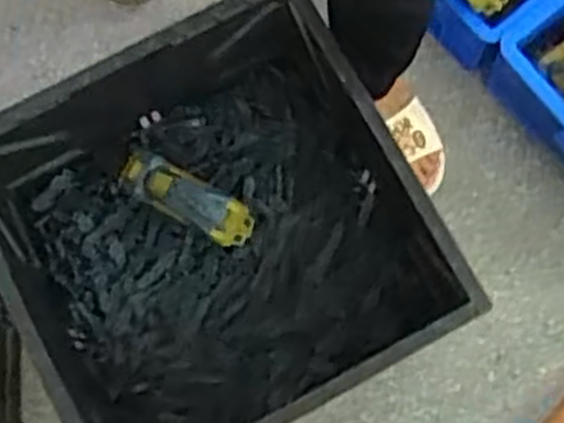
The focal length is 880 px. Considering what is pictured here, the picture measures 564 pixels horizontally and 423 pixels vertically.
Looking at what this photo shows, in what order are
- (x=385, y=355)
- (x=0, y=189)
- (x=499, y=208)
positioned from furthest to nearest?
(x=499, y=208) → (x=0, y=189) → (x=385, y=355)

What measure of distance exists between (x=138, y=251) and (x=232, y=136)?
0.595 ft

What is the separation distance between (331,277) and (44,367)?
0.353 m

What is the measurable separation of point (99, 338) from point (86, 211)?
156 mm

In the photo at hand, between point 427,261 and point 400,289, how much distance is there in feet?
0.154

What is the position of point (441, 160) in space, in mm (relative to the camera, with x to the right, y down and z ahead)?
(214, -69, 1177)

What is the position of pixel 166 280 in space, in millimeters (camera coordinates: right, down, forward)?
(-139, 83, 1064)

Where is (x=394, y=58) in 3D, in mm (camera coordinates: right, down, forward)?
(137, -186, 1069)

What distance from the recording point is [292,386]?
1.039 metres

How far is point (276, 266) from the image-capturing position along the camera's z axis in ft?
3.504

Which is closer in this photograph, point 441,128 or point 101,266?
point 101,266

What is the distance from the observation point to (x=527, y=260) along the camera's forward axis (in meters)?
1.180

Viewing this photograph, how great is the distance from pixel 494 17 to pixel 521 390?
48.3cm

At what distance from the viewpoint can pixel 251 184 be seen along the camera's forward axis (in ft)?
3.546

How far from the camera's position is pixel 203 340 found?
1.055m

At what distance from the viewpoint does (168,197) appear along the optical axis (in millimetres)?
1012

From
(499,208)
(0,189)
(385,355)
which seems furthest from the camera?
(499,208)

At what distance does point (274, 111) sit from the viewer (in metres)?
1.110

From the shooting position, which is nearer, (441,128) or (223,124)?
(223,124)

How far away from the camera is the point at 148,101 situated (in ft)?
3.620

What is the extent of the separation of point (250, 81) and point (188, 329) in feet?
1.038

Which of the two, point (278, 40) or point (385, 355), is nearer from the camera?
point (385, 355)

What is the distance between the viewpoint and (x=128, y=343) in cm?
106.4
